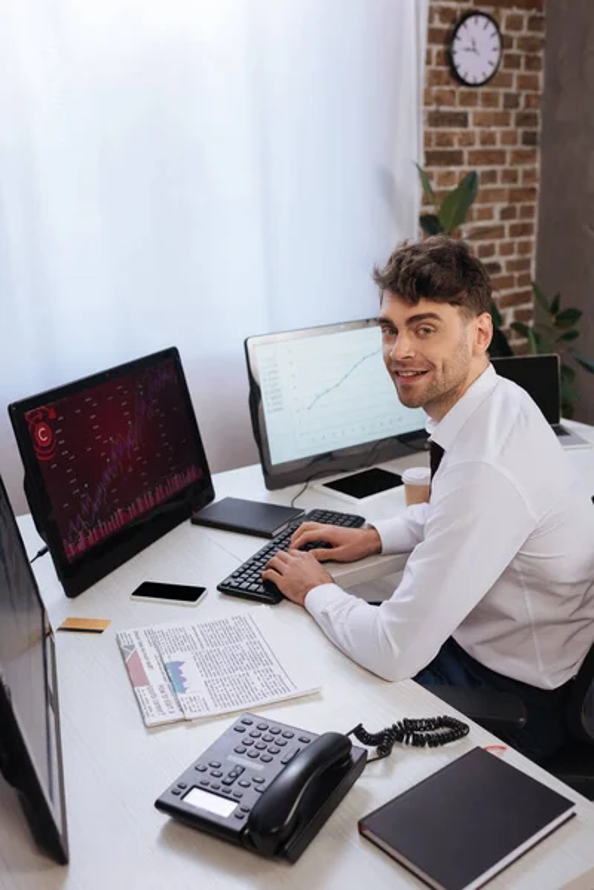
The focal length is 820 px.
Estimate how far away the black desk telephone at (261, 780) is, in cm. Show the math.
Edges: (334, 731), (247, 850)
Physical size parallel to the image plane ≈ 18.3 cm
Size in pixels = sqrt((334 - 247)^2 + (850 - 731)^2) = 147 px
Depth = focal length * physical size / size in pixels = 820 * 18.3 / 147 = 102.1 cm
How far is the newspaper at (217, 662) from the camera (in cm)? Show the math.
Edges: (137, 704), (315, 676)
Physical size parallel to the image plane ≈ 29.7 cm
Size in pixels = sqrt((315 - 137)^2 + (704 - 676)^2) = 180 px
Depth = focal length * physical size / size in pixels = 820 * 29.7 / 180 = 135.3 cm
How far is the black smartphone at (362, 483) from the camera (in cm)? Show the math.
Edges: (334, 493), (399, 474)
Physical size parallel to the image plane ≈ 18.6 cm
Size in pixels = sqrt((399 - 334)^2 + (493 - 474)^2) = 68 px
Depth = focal length * physical size / size in pixels = 820 * 18.6 / 68 = 224.3 cm
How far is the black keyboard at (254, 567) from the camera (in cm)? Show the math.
Edges: (217, 590), (364, 519)
Physical size parallel to the image plane ≈ 33.6 cm
Size in pixels = sqrt((364 - 217)^2 + (590 - 519)^2) = 163 px
Depth = focal length * physical size / size in pixels = 820 * 33.6 / 163 = 169.0 cm
